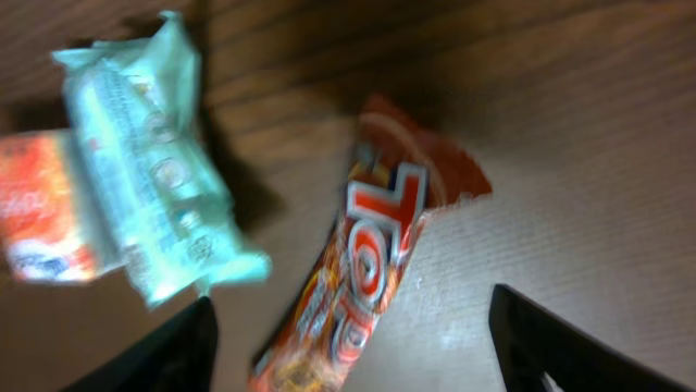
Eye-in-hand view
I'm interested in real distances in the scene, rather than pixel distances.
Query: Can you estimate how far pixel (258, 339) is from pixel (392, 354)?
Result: Roughly 7.4cm.
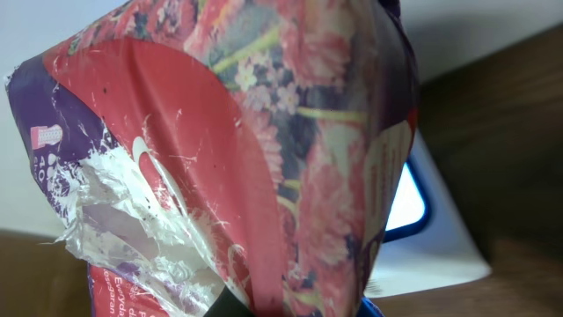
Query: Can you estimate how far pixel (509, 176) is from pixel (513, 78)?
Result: Roughly 7.9cm.
